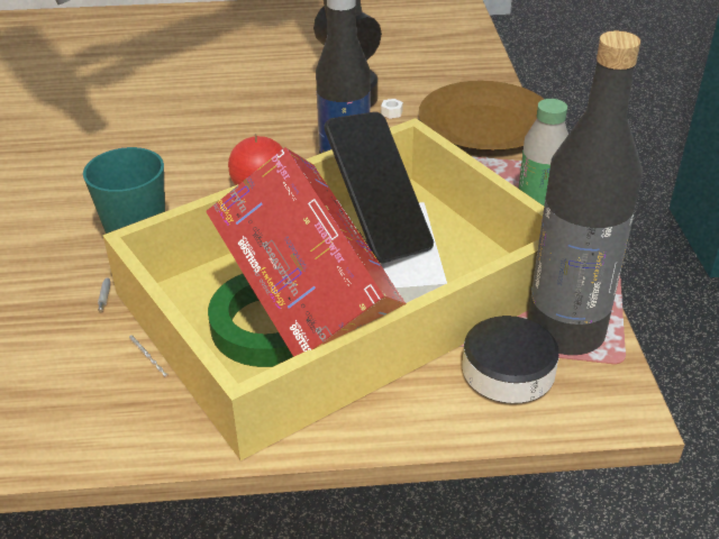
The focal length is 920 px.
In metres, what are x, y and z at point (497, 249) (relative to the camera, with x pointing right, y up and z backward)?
(0.147, 0.021, -0.978)

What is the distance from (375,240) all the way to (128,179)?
0.938 feet

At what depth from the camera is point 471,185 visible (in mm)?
986

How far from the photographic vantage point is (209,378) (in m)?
0.753

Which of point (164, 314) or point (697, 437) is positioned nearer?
point (164, 314)

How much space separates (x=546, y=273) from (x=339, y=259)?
0.192 metres

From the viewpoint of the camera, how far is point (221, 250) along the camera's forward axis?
3.178ft

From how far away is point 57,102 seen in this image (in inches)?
48.75

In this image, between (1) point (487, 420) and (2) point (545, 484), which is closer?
(1) point (487, 420)

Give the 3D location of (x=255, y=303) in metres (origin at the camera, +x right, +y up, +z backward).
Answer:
(-0.104, -0.034, -0.915)

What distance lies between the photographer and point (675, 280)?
7.141 feet

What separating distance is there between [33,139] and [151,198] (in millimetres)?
332

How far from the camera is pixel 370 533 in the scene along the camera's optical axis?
1646mm

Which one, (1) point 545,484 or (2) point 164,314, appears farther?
(1) point 545,484

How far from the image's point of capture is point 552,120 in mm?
939

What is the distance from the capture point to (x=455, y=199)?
3.349 ft

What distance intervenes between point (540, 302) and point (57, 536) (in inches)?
45.79
